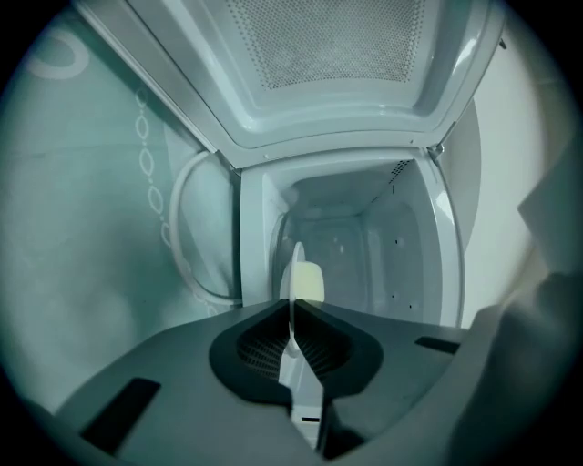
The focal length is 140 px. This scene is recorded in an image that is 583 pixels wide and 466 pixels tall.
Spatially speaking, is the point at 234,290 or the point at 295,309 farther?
the point at 234,290

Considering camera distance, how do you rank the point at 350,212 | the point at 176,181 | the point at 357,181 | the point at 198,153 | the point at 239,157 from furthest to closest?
the point at 350,212
the point at 357,181
the point at 239,157
the point at 198,153
the point at 176,181

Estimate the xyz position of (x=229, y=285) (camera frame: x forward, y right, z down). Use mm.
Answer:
(134, -67, 56)

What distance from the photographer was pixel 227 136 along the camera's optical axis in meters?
0.100

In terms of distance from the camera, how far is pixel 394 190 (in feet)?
0.576

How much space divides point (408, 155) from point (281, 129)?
139 millimetres

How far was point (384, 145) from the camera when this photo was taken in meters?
0.111

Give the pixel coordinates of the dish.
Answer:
(293, 274)

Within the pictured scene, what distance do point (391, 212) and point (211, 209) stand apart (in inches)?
10.43

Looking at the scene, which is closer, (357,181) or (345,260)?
(357,181)

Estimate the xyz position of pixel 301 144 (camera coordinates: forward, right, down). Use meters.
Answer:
(0.118, 0.009, -0.085)

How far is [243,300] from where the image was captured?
0.132m

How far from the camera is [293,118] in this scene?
0.095 meters

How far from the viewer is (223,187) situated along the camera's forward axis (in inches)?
5.54

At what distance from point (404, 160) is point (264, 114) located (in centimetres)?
15.4

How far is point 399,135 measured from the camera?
0.096 meters

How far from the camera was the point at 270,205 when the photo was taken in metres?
0.160

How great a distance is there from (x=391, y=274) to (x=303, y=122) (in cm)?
30.0
